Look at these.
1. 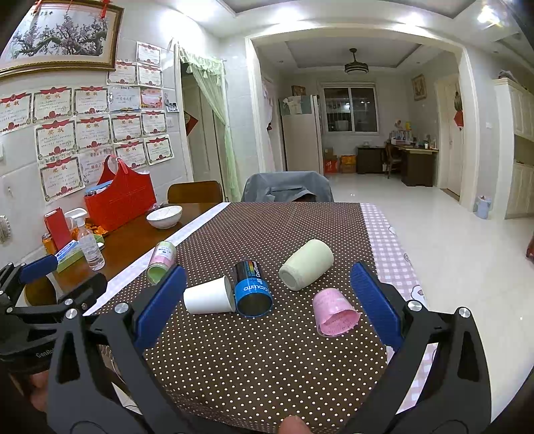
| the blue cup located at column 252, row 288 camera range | 0.330 metres |
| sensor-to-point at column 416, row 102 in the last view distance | 3.260 metres |
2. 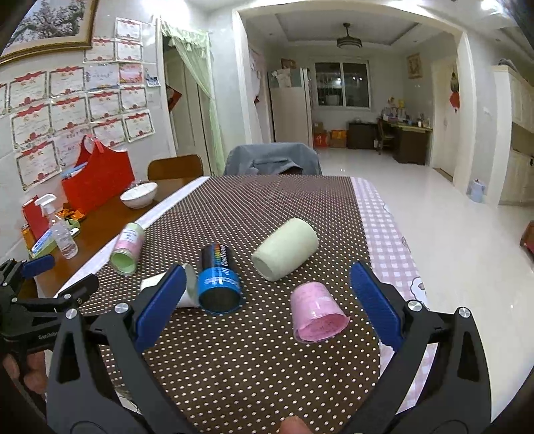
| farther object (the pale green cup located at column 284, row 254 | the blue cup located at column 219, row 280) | the pale green cup |
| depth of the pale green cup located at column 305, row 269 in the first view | 0.375 metres |
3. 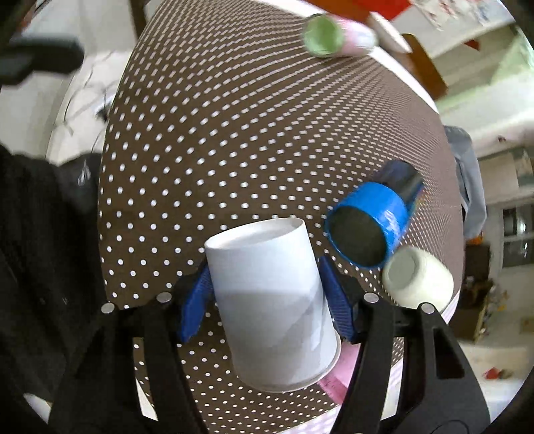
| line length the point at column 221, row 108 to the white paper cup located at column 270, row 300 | 0.148 metres |
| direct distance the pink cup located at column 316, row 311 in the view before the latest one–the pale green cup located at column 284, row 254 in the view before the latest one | 0.115 metres |
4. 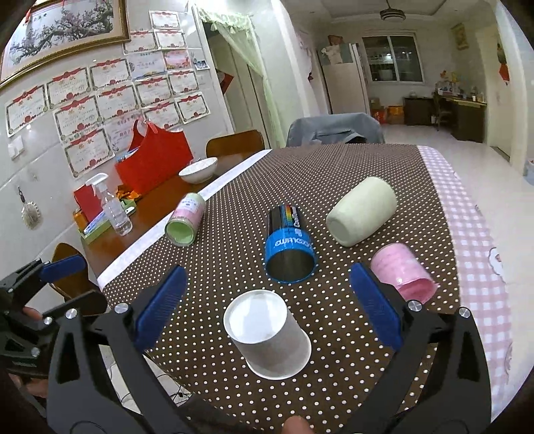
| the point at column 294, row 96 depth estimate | 2.152 metres |
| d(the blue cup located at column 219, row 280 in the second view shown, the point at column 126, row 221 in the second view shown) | 0.532 metres |
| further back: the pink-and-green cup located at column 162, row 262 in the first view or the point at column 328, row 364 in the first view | the pink-and-green cup located at column 162, row 262 in the first view |
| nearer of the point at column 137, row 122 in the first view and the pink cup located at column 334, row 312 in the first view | the pink cup located at column 334, row 312 in the first view |
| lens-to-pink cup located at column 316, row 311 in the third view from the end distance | 0.215 metres |
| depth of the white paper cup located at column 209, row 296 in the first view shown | 0.338 metres |
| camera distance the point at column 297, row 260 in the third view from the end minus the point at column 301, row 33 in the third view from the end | -2.677 metres |
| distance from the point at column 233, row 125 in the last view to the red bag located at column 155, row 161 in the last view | 1.720 metres |
